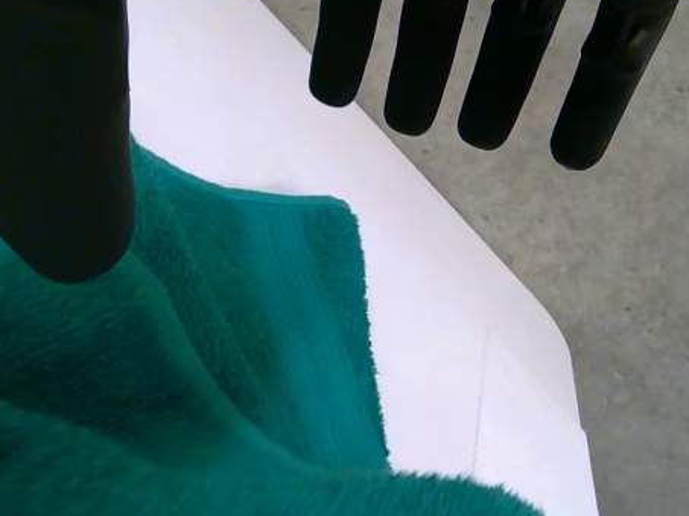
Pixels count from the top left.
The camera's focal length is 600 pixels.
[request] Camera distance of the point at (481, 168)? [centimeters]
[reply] The camera is 61.4 centimeters from the point at (481, 168).
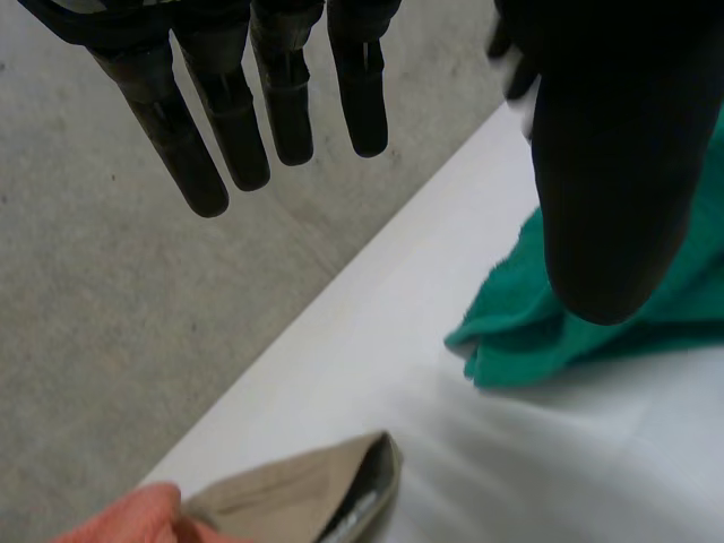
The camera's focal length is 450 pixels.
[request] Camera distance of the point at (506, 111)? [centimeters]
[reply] The camera is 77.1 centimeters from the point at (506, 111).
